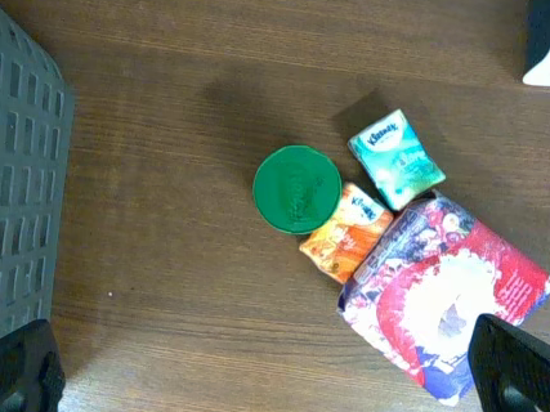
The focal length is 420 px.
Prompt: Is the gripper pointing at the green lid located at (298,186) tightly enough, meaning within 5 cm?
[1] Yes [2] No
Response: 2

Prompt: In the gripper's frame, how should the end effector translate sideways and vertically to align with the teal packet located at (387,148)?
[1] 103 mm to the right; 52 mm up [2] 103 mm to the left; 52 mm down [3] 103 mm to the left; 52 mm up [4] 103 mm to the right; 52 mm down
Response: 4

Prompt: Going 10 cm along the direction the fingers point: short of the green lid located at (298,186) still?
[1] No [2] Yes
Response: 2

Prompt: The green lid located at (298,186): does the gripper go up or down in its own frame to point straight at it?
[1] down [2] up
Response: 1

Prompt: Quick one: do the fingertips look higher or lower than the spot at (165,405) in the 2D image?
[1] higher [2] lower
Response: 1

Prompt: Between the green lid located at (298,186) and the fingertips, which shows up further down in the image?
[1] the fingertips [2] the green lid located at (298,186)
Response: 1

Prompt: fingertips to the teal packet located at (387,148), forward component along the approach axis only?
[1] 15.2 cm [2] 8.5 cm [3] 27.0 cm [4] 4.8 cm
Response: 3

